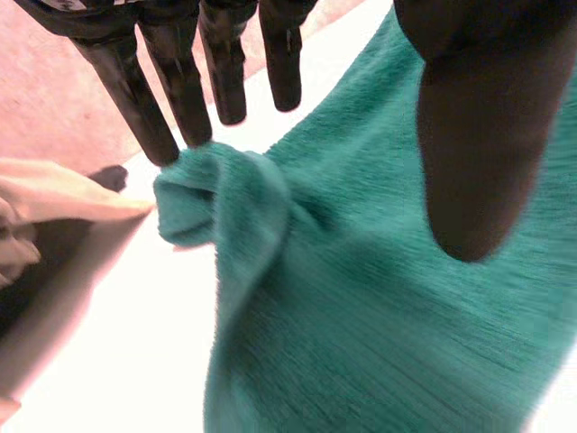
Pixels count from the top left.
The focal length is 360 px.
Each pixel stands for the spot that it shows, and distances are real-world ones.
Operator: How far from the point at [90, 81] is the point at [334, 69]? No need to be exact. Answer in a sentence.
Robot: Taking depth into account, the point at [334, 69] and the point at [90, 81] are 41 cm apart.
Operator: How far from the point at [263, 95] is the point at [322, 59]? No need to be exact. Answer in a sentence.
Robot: Taking depth into account, the point at [322, 59] and the point at [263, 95] are 11 cm apart.
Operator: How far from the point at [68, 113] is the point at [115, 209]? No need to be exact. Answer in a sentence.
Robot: Taking depth into account, the point at [115, 209] and the point at [68, 113] are 35 cm apart.
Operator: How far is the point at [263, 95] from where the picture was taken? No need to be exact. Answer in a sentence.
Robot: Measured from the camera, the point at [263, 95] is 55 cm away.
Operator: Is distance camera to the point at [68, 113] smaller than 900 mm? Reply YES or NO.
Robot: YES
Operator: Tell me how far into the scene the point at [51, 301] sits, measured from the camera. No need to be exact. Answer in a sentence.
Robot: Measured from the camera, the point at [51, 301] is 32 cm away.
